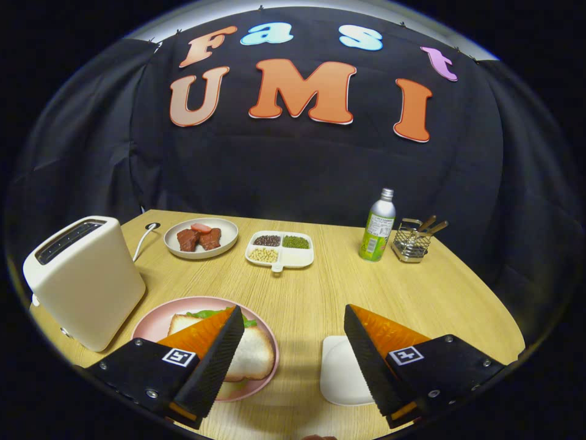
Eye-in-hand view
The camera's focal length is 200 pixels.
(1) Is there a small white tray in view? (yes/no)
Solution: Yes.
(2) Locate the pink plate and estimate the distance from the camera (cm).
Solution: (155, 321), 21.2 cm
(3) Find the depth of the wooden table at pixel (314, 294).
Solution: Roughly 36.4 cm.
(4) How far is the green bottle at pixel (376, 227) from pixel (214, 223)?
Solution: Roughly 47.5 cm.
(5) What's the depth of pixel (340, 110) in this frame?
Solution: Roughly 60.0 cm.
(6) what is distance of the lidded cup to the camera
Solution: No lidded cup in view.
